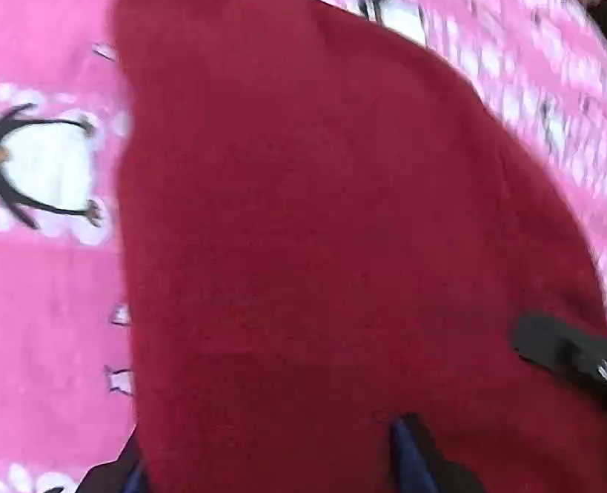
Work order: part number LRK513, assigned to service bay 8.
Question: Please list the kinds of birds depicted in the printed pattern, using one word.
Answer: Penguins

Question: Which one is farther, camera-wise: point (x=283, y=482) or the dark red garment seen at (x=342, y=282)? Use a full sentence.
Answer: Between point (x=283, y=482) and the dark red garment seen at (x=342, y=282), the more distant from the lens is the dark red garment seen at (x=342, y=282).

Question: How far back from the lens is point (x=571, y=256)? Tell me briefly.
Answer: The distance from the camera to point (x=571, y=256) is 16.6 cm.

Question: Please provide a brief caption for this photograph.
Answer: Cloth item on printed fabric

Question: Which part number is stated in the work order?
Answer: LRK513

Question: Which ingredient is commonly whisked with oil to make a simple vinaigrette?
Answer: Vinegar

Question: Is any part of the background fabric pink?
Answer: Yes, it is.

